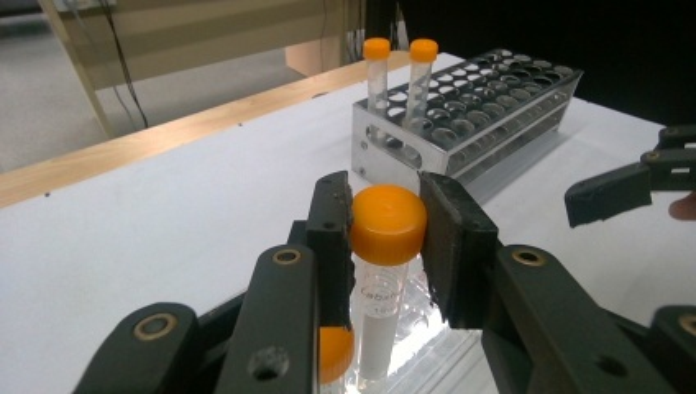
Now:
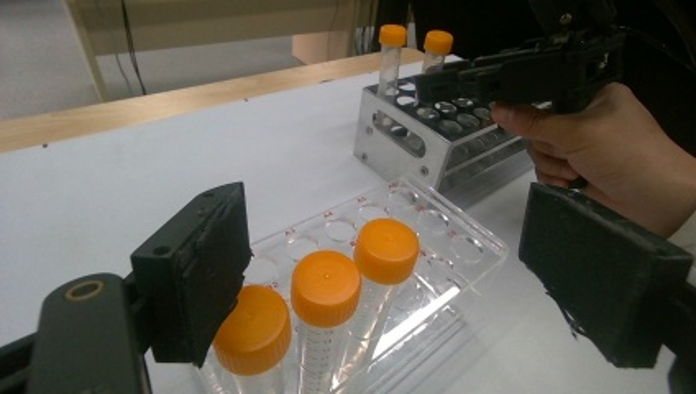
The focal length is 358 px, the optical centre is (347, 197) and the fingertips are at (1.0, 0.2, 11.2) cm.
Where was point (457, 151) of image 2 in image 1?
[454, 159]
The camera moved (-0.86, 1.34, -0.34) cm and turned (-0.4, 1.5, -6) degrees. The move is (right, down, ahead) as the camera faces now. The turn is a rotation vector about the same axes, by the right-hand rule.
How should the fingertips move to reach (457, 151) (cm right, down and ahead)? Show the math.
Match in image 1: (454, 159)
Lens distortion: small
Without the rotation = (454, 159) rotated by (0.4, -1.5, 6) degrees = (447, 168)
Disparity in y = 168 - 151 = 17 px
Pixels from centre = 168 - 197 = -29 px
Depth = (focal length * move down - pixels from centre * move ahead) / disparity = (358 * 1.34 - (-29) * (-0.34)) / 17 = (479.72 - 9.86) / 17 = 469.86 / 17 = 27.6 cm
Right of the camera = (x - centre x) * depth / focal length = (457 - 347) * 27.6 / 358 = 8.5 cm
Down from the camera = (y - centre y) * depth / focal length = (151 - 197) * 27.6 / 358 = -3.5 cm
Offset = (right, down, depth) - fingertips = (8.5, -3.5, 27.6) - (1.0, 0.2, 11.2) = (7.5, -3.7, 16.4) cm
Would the fingertips close on that exact spot? no
